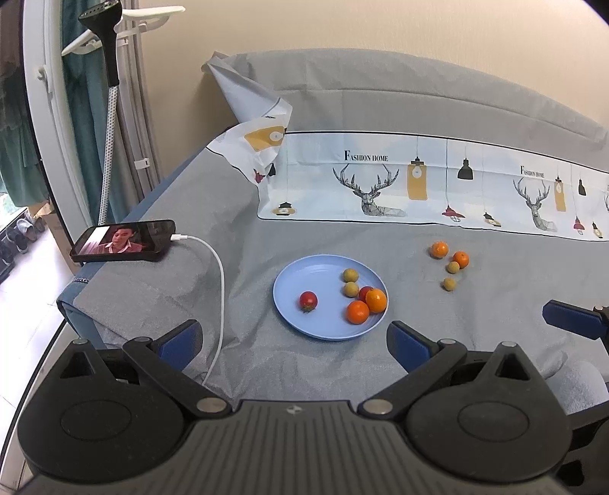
**Question:** Does pixel 260,331 sit beyond the 88 centimeters mark from the camera? Return a boolean.
**Answer:** False

**Question:** How far back from the lens is the round blue plastic plate at 305,270?
**Answer:** About 52.7 centimeters from the camera.

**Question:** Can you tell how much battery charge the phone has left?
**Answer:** No, I can't tell the phone's charge level from this photo.

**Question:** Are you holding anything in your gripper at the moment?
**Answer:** No, my gripper is open and isn't holding anything.

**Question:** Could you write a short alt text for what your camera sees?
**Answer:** Small round fruits on and beside a blue plate on a grey cloth, with a phone plugged into a white cable to the left.

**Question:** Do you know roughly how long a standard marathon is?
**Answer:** A standard marathon is about 42.2 kilometres long.

